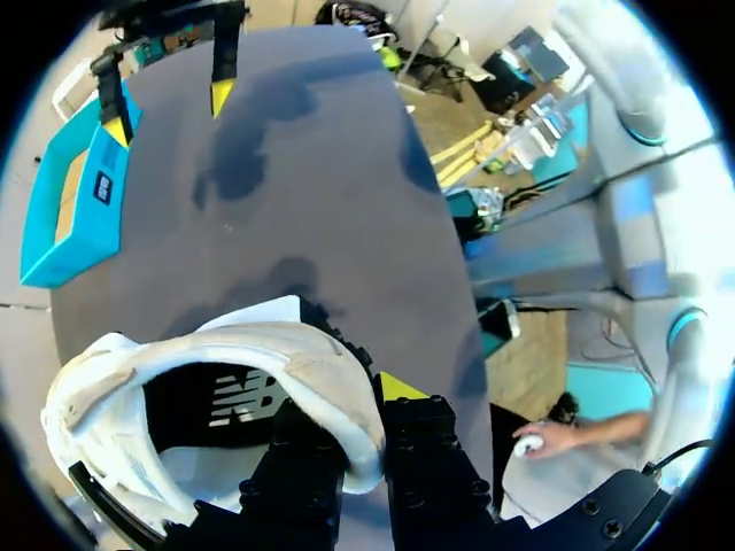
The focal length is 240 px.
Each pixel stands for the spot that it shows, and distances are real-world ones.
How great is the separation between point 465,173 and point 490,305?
0.991 m

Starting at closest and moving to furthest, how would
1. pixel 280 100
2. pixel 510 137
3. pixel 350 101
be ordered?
1. pixel 280 100
2. pixel 350 101
3. pixel 510 137

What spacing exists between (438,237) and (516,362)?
1.544 meters

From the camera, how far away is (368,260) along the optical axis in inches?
15.60

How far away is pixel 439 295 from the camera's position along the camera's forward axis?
427 mm

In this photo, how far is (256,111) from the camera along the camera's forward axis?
0.364 metres

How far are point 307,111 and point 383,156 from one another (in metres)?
0.184

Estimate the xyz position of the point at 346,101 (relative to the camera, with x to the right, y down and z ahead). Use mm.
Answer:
(-42, -387, 418)

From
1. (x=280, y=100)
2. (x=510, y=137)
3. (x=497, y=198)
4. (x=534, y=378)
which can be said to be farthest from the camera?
(x=534, y=378)

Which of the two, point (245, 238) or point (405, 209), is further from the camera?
point (405, 209)

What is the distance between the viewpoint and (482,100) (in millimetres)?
1702

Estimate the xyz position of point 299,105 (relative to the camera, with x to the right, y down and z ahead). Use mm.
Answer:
(-136, -362, 389)

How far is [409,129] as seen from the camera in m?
0.451

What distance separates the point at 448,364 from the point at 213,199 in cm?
51.3

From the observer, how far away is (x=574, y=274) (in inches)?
17.06

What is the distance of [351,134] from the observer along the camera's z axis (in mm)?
412

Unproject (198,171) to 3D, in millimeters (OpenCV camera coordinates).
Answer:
(-300, -197, 326)

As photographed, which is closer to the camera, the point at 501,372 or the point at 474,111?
the point at 501,372

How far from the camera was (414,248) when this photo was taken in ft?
1.383

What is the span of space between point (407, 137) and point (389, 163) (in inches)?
3.64

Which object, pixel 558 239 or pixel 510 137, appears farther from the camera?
pixel 510 137

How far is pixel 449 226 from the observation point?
44.9cm

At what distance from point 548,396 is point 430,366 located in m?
2.131
